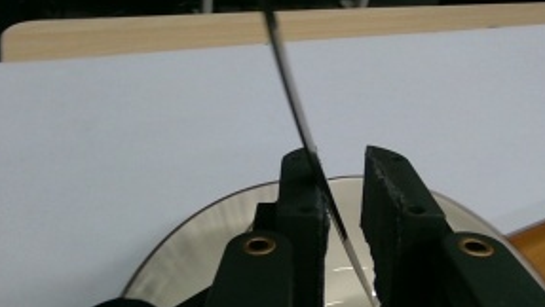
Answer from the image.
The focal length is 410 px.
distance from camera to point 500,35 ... 46.7 cm
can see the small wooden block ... False
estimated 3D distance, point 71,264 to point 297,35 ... 30.5 cm
